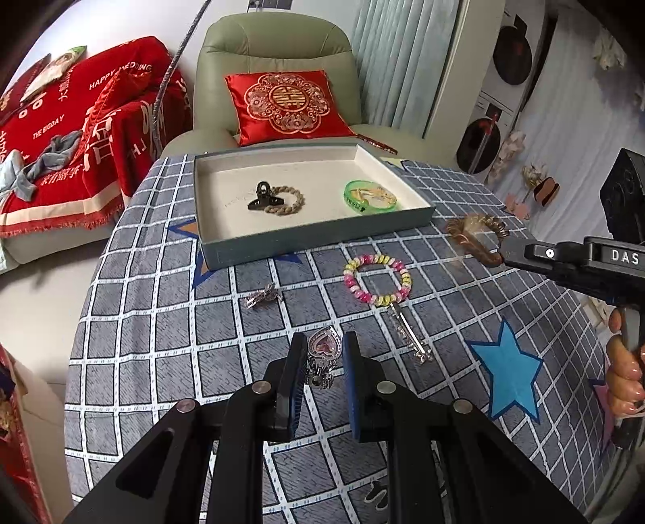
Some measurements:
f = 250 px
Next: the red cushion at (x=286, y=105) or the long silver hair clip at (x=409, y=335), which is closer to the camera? I'd say the long silver hair clip.
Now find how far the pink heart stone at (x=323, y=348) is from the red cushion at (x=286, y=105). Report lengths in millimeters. That's roughly 863mm.
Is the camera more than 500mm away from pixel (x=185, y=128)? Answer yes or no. Yes
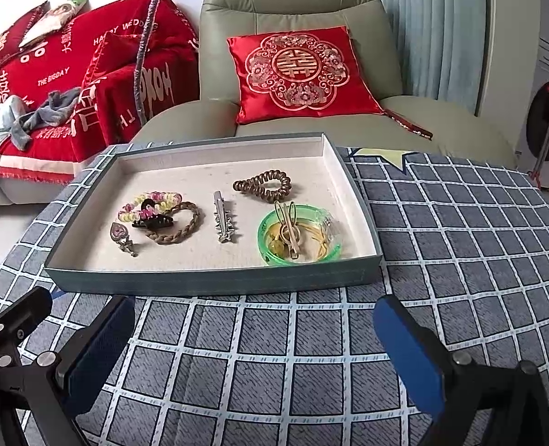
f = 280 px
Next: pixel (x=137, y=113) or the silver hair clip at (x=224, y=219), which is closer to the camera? I'd say the silver hair clip at (x=224, y=219).
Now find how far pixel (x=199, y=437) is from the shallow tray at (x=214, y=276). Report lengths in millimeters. That's roughly 114mm.
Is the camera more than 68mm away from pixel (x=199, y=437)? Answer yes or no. Yes
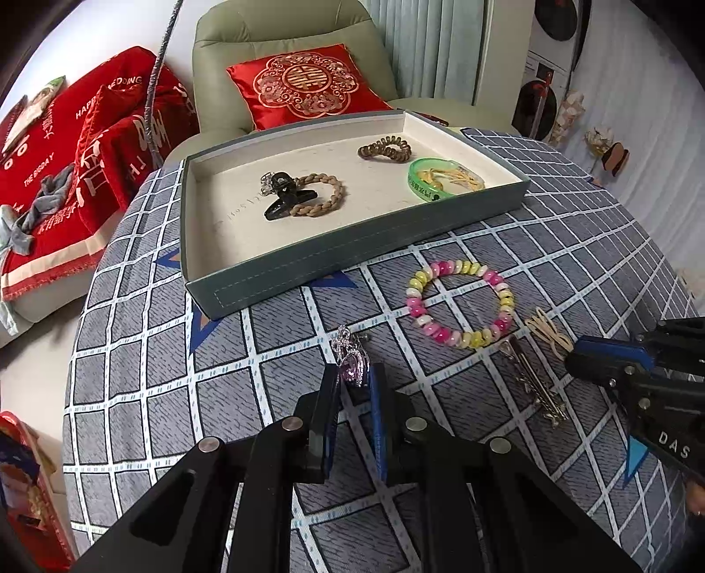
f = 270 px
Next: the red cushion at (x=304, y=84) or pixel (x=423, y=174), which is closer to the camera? I'd say pixel (x=423, y=174).
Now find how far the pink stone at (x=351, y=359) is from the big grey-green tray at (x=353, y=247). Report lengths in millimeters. That's roughly 66mm.
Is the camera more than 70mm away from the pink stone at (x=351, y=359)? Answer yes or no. Yes
